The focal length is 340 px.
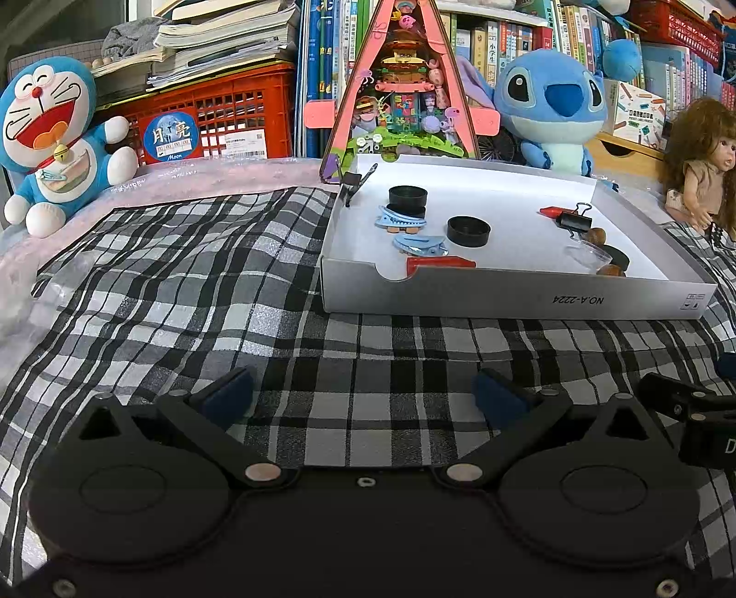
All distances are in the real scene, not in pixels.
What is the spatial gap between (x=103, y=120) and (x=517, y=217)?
0.56 metres

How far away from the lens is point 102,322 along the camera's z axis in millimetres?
172

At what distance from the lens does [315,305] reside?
186 mm

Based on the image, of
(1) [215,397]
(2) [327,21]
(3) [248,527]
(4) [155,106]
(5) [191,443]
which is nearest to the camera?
(3) [248,527]

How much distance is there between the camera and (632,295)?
165 millimetres

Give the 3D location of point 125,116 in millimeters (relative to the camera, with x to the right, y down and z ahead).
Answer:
(-358, -258, 370)

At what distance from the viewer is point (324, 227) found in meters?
0.26

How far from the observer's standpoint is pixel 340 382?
0.487ft

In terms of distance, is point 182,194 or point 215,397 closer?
point 215,397

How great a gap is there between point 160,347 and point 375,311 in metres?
0.12

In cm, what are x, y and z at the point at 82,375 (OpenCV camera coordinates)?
(-15.9, 4.8, 14.0)

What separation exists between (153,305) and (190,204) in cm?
16.1

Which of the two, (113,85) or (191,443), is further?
(113,85)

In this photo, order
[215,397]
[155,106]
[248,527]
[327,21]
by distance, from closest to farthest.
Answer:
[248,527], [215,397], [327,21], [155,106]

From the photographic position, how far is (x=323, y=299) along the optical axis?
0.18 m

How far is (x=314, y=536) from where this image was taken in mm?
43

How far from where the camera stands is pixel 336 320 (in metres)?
0.18

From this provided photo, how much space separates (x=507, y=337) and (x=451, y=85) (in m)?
0.26

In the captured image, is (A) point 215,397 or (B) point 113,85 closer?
(A) point 215,397

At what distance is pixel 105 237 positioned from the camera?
25.6 centimetres

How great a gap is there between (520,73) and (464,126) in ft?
0.32

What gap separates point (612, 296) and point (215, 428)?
8.18 inches

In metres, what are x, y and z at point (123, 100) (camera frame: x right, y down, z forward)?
(-0.350, -0.275, 0.348)
